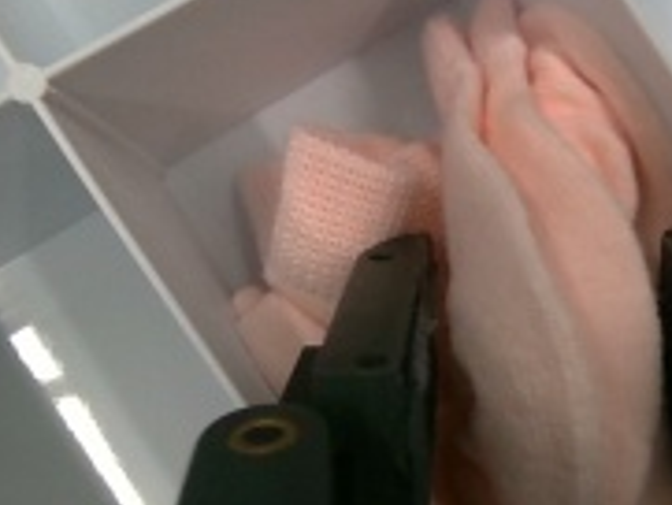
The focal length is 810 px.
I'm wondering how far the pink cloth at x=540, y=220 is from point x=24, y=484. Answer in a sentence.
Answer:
The pink cloth at x=540, y=220 lies at a distance from point x=24, y=484 of about 96 mm.
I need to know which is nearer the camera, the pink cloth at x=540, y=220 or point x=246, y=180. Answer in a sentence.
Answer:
From the camera's viewpoint, the closer of the pink cloth at x=540, y=220 and point x=246, y=180 is the pink cloth at x=540, y=220.
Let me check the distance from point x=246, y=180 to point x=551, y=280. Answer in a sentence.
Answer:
The segment joining point x=246, y=180 and point x=551, y=280 has a length of 68 mm.
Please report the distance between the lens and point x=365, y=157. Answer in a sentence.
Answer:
Seen from the camera, point x=365, y=157 lies at a depth of 89 mm.
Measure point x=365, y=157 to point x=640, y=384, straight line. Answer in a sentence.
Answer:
A straight line from point x=365, y=157 to point x=640, y=384 would be 38 mm long.
